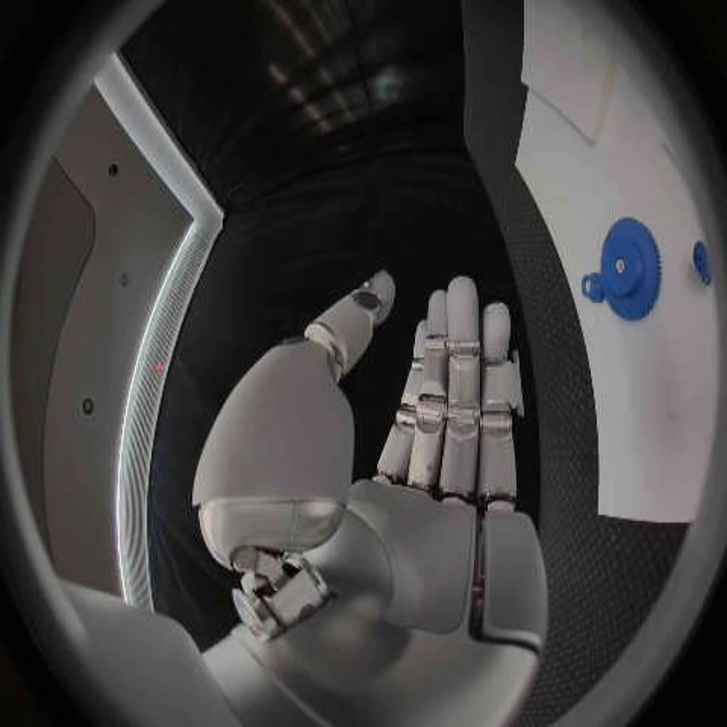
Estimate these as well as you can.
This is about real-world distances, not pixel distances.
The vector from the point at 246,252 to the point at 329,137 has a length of 29 inches.
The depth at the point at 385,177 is 34 inches.
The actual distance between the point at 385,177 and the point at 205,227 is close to 53 inches.
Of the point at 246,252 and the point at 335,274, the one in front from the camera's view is the point at 335,274.
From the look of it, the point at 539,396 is 9 inches from the camera.
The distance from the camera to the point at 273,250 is 38 inches.
